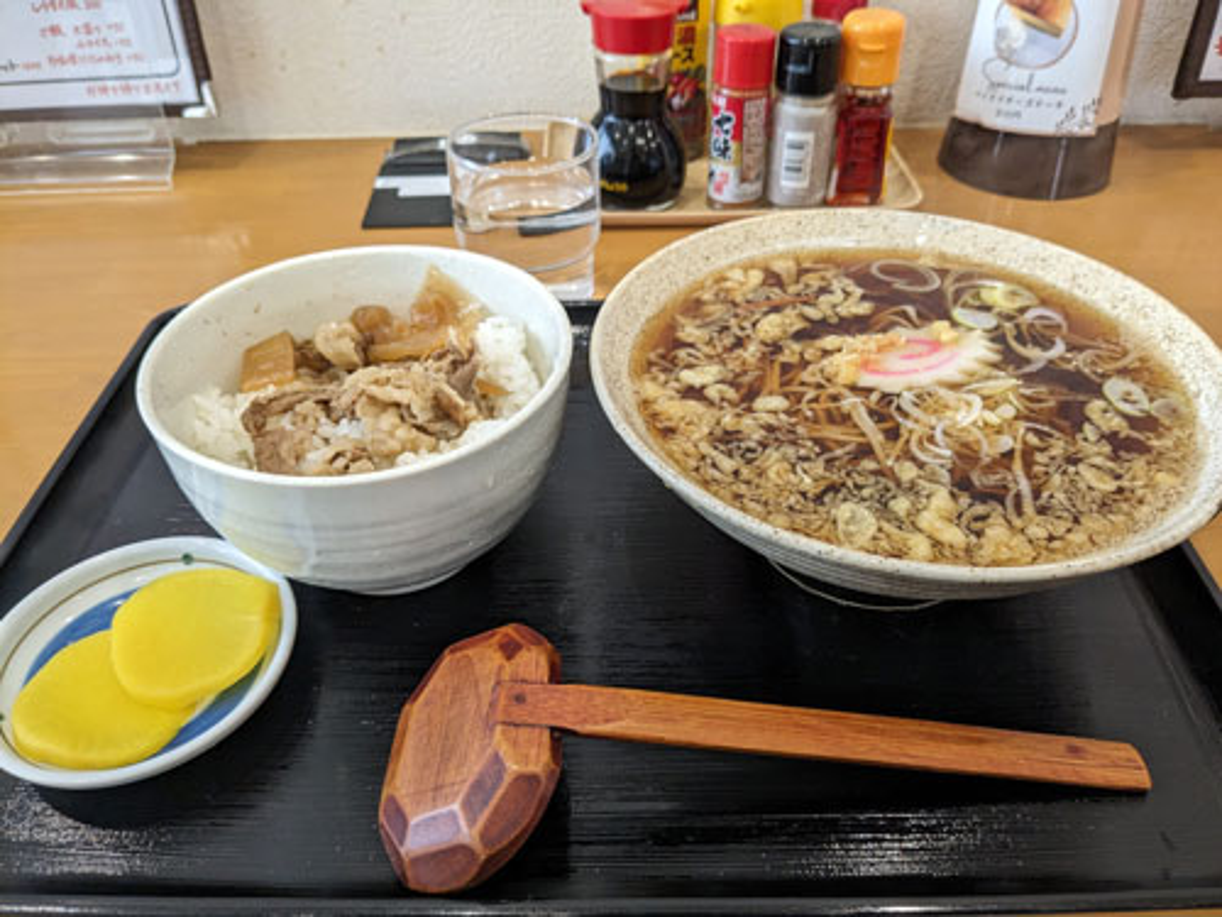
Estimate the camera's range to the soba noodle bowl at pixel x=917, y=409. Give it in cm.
That's 45.1 cm.

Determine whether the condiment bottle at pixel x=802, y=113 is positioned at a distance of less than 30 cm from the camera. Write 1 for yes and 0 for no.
0

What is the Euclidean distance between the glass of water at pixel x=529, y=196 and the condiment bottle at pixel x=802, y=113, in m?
They're about 0.143 m apart.

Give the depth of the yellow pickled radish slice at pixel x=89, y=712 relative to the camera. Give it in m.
That's 0.383 m.

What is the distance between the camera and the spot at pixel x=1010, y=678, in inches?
16.0 in or so.

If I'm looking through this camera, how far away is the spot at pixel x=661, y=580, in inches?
Somewhere near 17.5 in.

